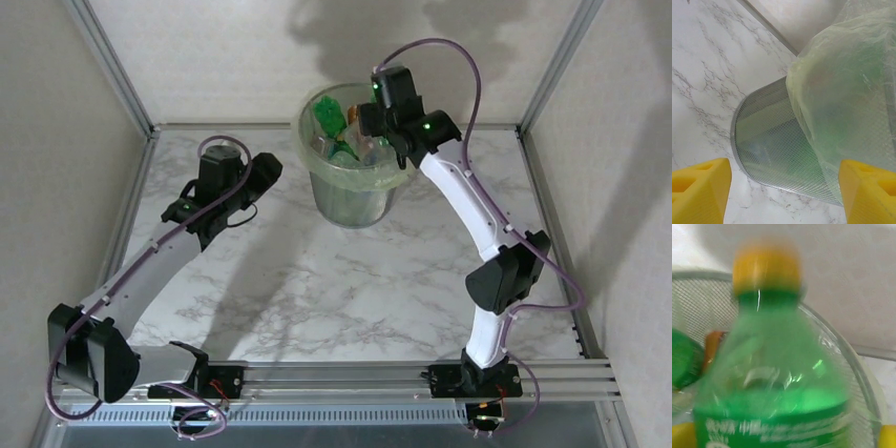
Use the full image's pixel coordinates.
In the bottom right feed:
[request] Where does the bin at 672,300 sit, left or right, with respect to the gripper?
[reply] left
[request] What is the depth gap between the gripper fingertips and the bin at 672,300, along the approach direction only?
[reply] 0.133 m
